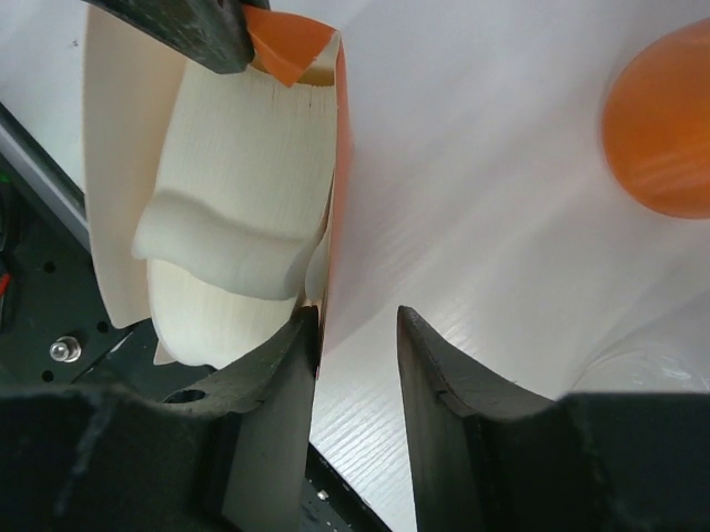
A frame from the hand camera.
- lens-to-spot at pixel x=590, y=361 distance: 0.222 meters.
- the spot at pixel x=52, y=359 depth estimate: 0.226 meters.
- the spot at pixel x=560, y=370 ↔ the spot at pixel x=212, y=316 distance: 0.176 meters.
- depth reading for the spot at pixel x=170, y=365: 0.229 meters.
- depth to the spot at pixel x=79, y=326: 0.224 meters.
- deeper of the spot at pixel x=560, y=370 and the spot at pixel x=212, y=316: The spot at pixel x=560, y=370.
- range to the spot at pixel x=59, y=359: 0.225 meters.
